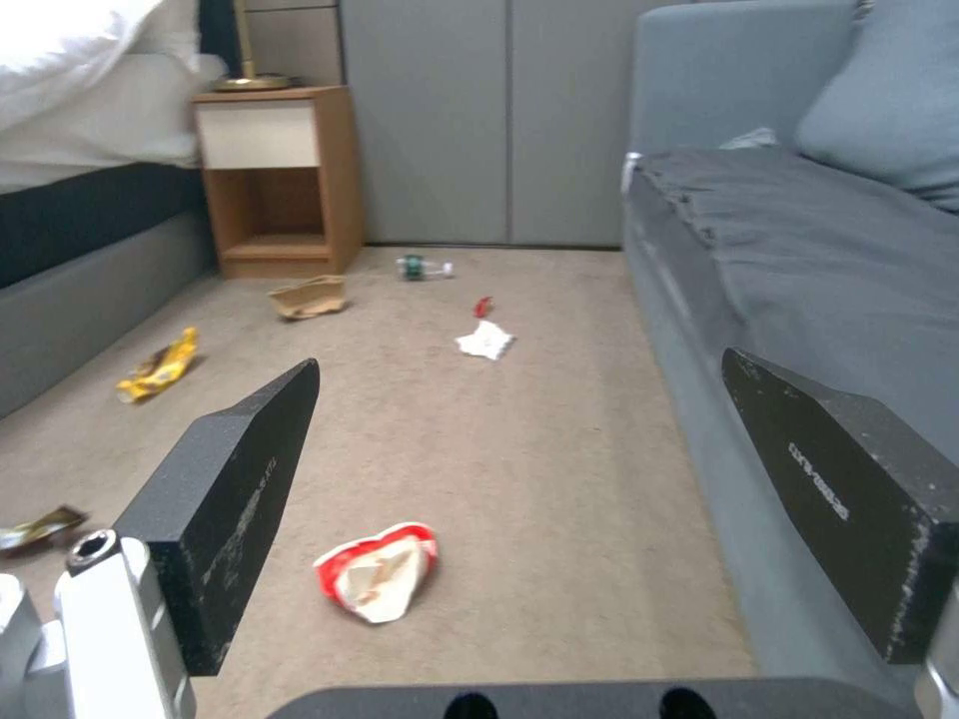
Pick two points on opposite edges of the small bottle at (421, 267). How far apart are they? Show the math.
True span ~ 17.4 cm
Endpoints: (397, 267), (452, 267)
Apparent span = 452 - 397 = 55 px
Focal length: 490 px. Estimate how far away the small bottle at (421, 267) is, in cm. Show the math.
Depth = focal length * true span / apparent span = 490 * 17.4 / 55 = 155.0 cm
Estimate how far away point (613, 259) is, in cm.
160.9
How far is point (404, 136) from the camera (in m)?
1.674
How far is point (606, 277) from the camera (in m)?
1.486
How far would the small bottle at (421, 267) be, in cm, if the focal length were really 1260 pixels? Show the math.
Depth = focal length * true span / apparent span = 1260 * 17.4 / 55 = 398.6 cm
